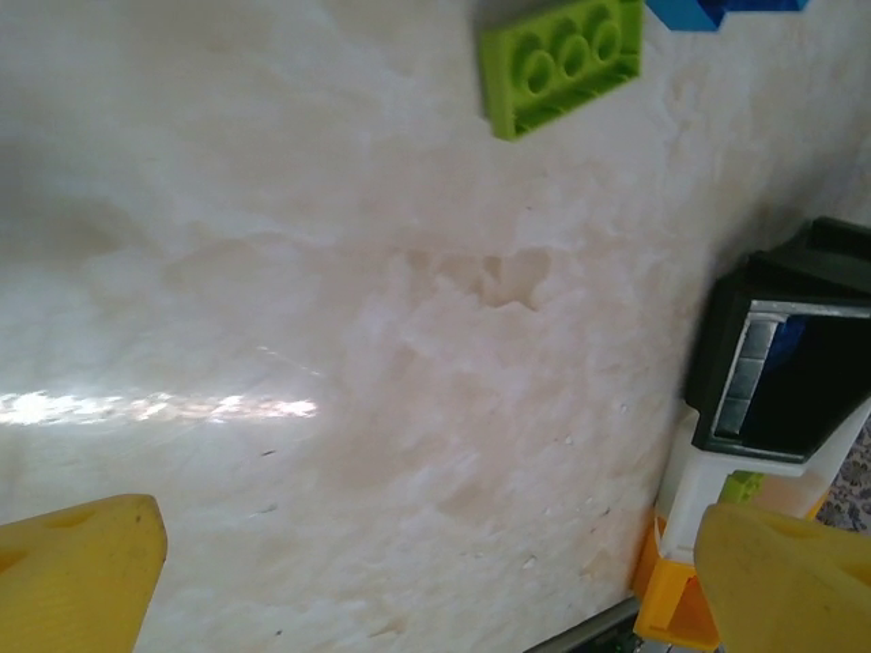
How far away does the lime green lego near (549, 61) sit from the point where this was shot, in centimetres?
Answer:
16.3 cm
I need to line up with the lime green lego near (549, 61). How far sideways, in centimetres?
Answer:
3.6 cm right
